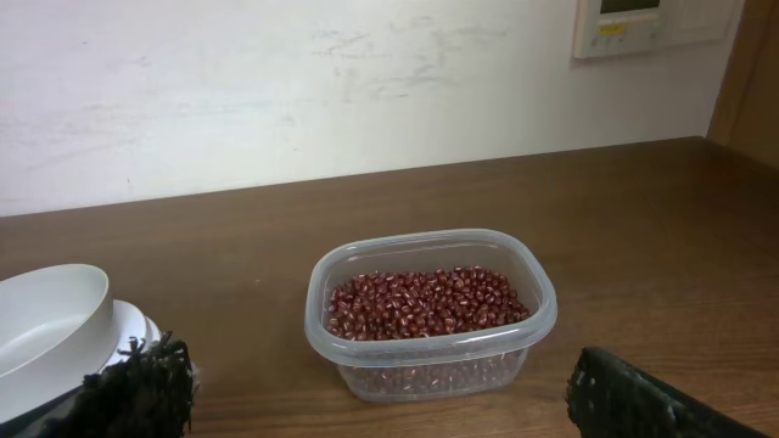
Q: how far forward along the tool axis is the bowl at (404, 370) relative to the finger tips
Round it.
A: Around 11 cm
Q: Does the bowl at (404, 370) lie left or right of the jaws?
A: Right
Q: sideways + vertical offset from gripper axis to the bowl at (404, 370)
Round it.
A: Right by 1 cm, down by 11 cm
